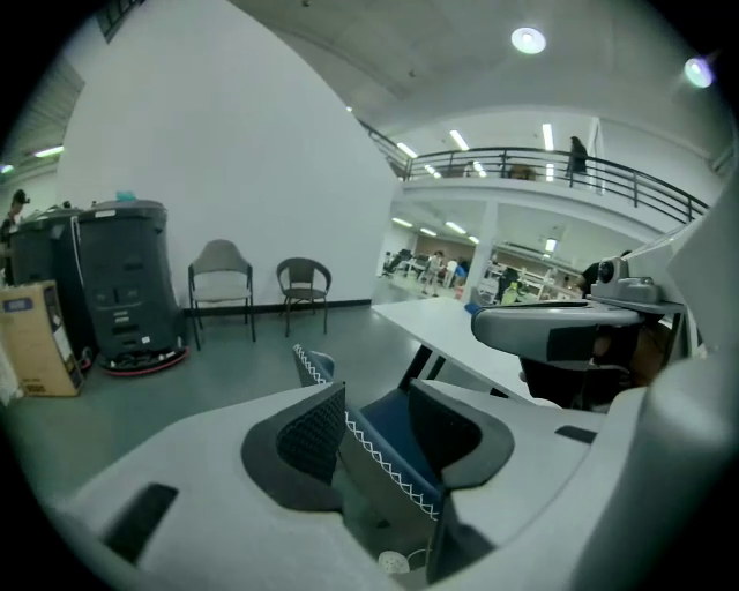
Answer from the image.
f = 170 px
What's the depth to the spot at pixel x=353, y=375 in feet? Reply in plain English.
Roughly 4.2 ft.
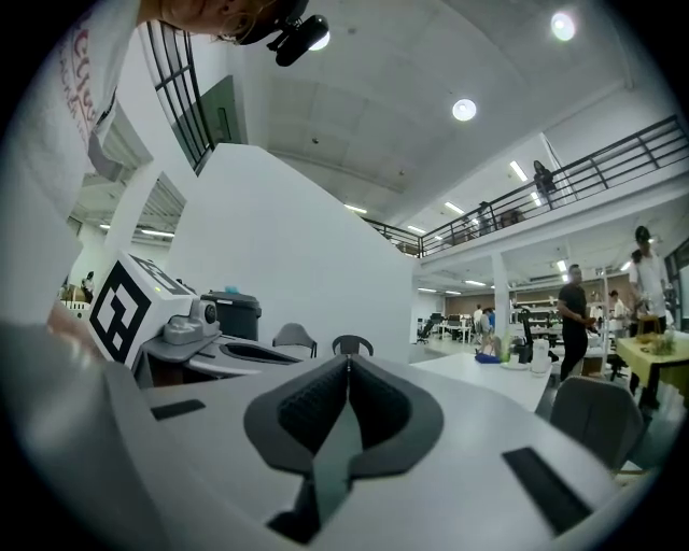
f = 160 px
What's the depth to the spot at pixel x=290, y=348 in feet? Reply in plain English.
Roughly 6.8 ft.
